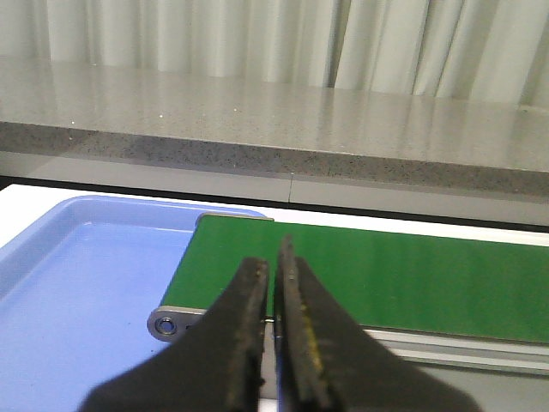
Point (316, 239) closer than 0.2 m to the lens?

Nope

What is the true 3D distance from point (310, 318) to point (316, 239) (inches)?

The distance is about 13 in.

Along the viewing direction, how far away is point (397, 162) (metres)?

Around 0.59 m.

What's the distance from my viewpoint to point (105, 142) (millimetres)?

604 mm or so.

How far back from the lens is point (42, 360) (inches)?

It's 13 in away.

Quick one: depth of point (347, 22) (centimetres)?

About 108 cm.

